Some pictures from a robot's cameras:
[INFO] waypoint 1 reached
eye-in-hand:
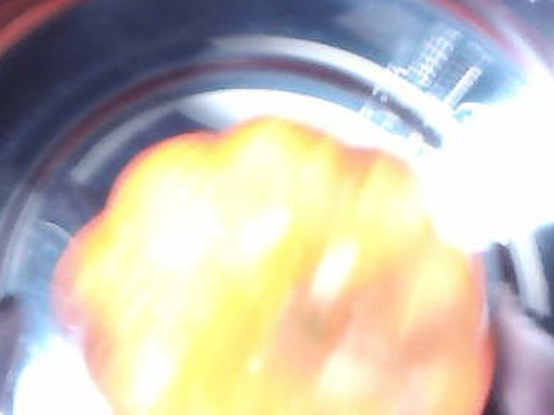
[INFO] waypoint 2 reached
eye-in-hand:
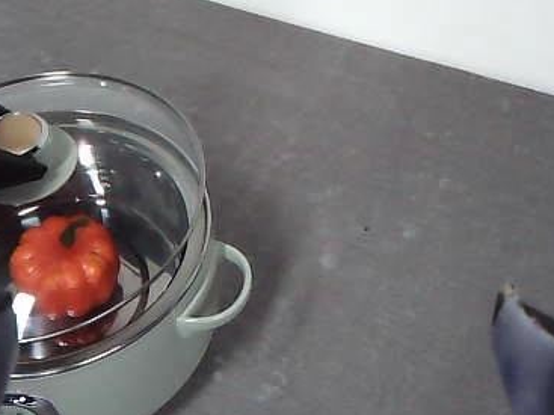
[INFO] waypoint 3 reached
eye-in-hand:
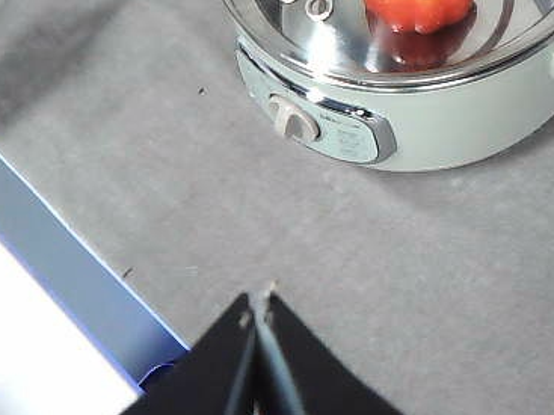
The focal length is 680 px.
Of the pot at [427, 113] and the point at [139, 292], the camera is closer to the pot at [427, 113].
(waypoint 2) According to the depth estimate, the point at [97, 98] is 549 millimetres from the camera.
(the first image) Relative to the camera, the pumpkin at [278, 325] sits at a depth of 105 millimetres.
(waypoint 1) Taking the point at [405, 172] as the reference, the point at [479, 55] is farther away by 60 millimetres.
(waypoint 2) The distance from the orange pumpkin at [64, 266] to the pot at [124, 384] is 100 millimetres.
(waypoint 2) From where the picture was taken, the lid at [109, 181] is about 570 millimetres away.
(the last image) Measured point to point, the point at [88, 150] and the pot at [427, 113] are 295 millimetres apart.
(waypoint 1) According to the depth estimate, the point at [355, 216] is 110 millimetres from the camera.
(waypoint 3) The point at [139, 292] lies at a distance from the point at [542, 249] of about 282 millimetres.
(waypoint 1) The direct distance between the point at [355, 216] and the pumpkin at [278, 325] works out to 21 millimetres.
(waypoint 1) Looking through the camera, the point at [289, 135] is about 112 millimetres away.
